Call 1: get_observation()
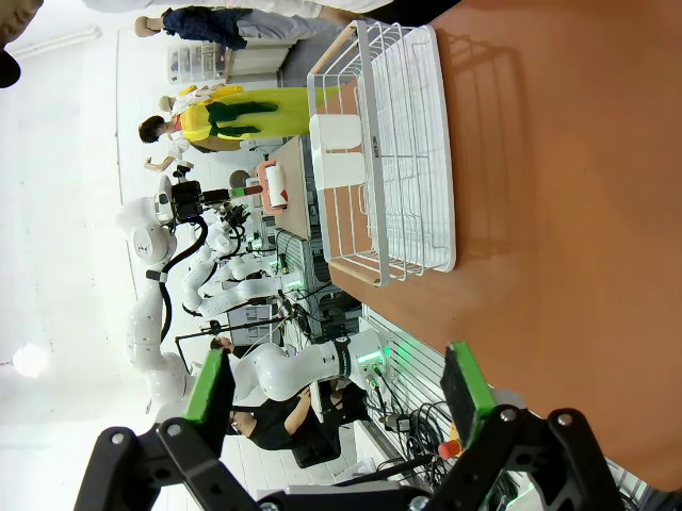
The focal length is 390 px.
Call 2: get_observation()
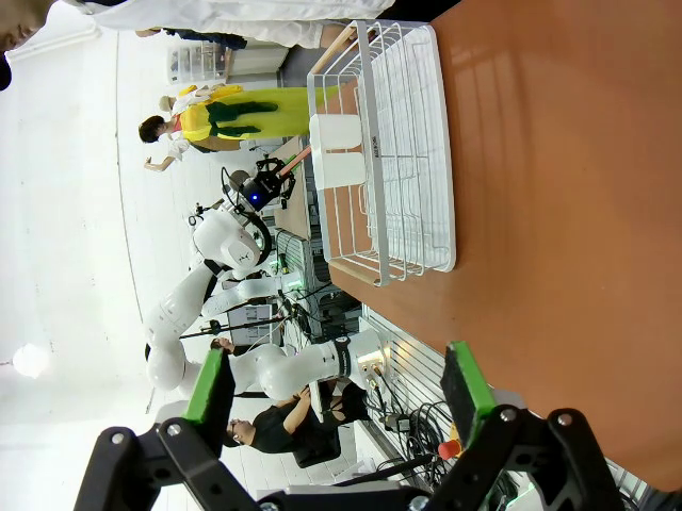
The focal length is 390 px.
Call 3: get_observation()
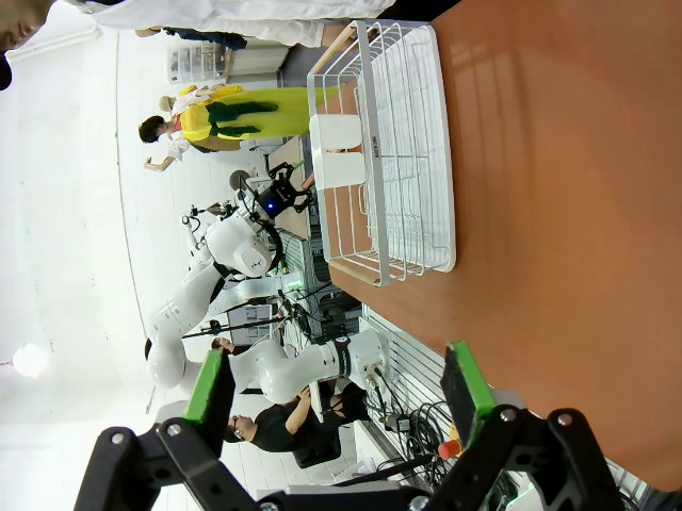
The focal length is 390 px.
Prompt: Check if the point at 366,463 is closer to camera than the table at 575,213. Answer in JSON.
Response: {"answer": false}

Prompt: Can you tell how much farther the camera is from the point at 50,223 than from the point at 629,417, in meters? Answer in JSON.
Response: {"answer_m": 3.32}

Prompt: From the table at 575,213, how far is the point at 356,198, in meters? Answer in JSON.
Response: {"answer_m": 0.72}

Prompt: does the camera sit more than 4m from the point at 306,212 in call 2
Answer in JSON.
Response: {"answer": false}

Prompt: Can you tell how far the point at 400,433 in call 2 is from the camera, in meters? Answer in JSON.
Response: {"answer_m": 1.08}

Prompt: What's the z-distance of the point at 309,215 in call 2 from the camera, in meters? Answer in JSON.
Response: {"answer_m": 2.02}

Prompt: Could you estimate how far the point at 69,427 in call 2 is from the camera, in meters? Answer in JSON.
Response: {"answer_m": 3.42}

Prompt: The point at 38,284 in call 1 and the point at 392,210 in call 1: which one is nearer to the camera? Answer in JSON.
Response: {"answer": "point at 392,210 in call 1"}

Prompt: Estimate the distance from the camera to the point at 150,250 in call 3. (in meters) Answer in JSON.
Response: {"answer_m": 4.12}

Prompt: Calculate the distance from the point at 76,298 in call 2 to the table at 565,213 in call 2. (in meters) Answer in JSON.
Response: {"answer_m": 4.93}

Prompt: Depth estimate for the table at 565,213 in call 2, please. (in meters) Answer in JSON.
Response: {"answer_m": 0.40}

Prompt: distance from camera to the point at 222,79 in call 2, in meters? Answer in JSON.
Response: {"answer_m": 3.87}

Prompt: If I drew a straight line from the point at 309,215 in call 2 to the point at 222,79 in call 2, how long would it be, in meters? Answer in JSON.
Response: {"answer_m": 2.85}

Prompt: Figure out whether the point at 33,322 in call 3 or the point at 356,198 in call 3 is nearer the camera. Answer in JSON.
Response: {"answer": "point at 356,198 in call 3"}

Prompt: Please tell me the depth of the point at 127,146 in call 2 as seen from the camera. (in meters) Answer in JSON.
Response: {"answer_m": 3.85}

